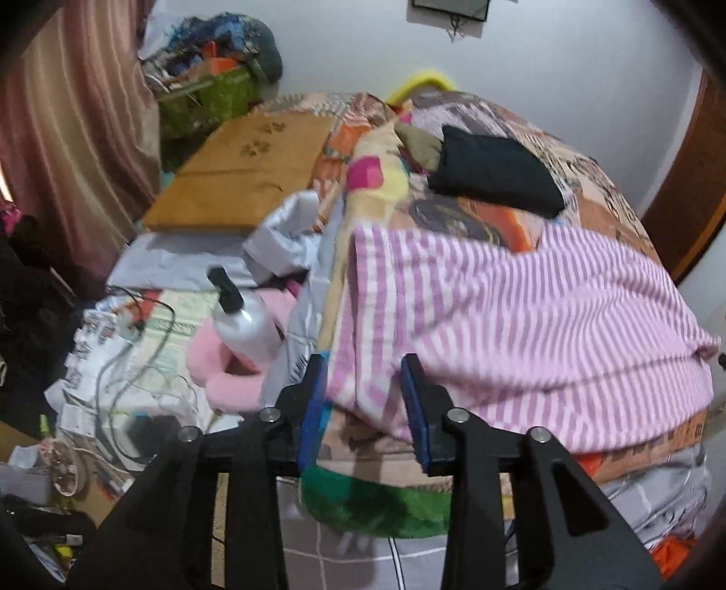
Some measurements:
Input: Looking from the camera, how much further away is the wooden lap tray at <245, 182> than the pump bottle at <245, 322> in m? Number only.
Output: 0.185
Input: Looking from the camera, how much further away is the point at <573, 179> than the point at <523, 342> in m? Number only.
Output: 0.258
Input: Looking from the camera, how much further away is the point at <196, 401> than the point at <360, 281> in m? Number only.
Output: 0.126
